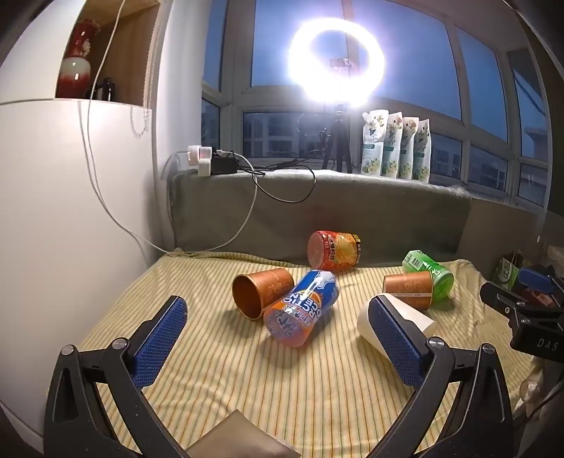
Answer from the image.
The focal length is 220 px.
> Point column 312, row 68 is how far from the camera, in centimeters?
44.6
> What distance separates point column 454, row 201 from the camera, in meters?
0.442
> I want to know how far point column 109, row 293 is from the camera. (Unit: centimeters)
33.7
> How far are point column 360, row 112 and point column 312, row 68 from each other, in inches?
30.0
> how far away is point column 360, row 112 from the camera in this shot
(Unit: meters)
1.049
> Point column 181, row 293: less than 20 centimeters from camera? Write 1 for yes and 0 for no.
0
